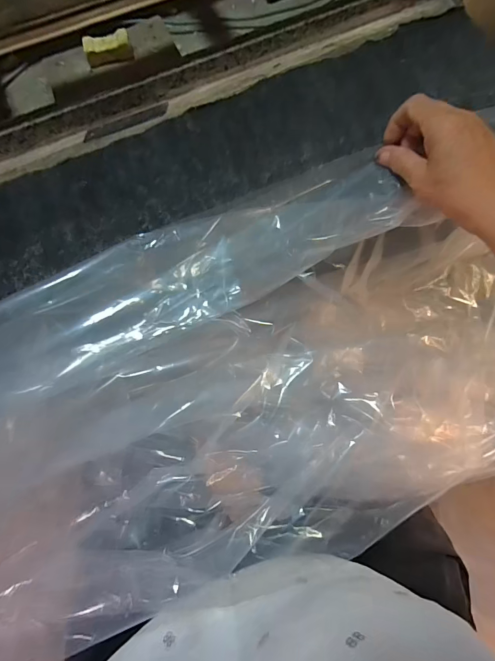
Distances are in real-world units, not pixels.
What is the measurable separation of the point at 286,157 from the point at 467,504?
0.80m

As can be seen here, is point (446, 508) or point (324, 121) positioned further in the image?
point (446, 508)

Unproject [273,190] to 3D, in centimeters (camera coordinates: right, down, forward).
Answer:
(2.6, -14.0, 36.8)

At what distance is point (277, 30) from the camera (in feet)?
1.33

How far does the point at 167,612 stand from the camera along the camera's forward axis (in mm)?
329

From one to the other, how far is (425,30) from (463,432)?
451mm

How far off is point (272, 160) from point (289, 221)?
0.252ft

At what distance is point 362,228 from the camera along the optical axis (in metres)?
0.35

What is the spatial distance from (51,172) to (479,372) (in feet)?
1.76

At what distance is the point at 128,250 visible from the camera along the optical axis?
30.7 cm

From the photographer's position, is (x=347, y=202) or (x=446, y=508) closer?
(x=347, y=202)

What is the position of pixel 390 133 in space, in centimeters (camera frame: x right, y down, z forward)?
(14.2, -19.6, 36.3)

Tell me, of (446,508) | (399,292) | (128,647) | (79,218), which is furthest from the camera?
(446,508)

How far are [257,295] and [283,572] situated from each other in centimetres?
25.6

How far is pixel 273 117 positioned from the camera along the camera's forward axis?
394 mm

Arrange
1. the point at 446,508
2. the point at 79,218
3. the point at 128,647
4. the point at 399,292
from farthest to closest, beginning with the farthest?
the point at 446,508, the point at 399,292, the point at 79,218, the point at 128,647

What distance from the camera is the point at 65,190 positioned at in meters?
0.38

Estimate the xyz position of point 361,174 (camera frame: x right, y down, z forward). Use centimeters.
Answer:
(11.7, -15.9, 37.3)

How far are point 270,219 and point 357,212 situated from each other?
3.38 inches

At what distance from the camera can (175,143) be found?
0.39 meters

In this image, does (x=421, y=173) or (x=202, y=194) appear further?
(x=202, y=194)

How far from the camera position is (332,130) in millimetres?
386

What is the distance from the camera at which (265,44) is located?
40.7 cm
